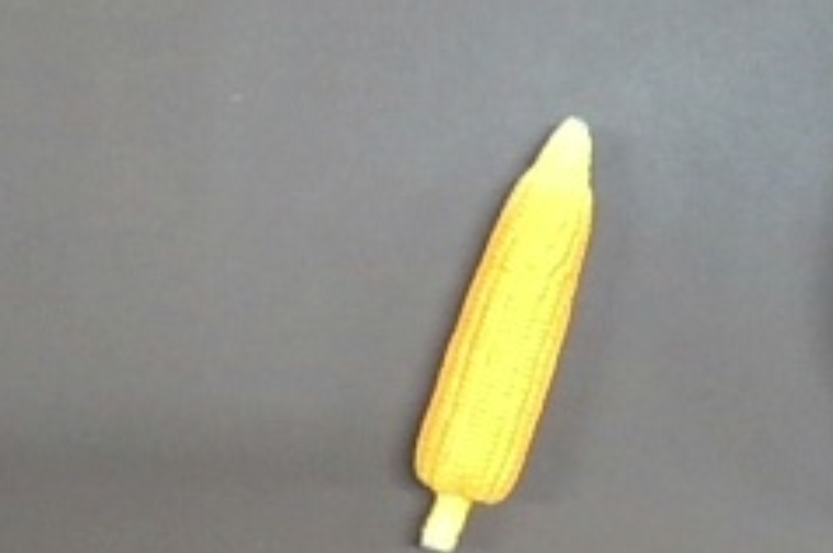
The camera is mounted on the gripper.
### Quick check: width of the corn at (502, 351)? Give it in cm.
Around 4.6 cm, I'd say.

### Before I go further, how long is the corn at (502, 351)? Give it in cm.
close to 21.0 cm

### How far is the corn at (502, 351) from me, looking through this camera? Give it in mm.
Estimated at 613 mm.

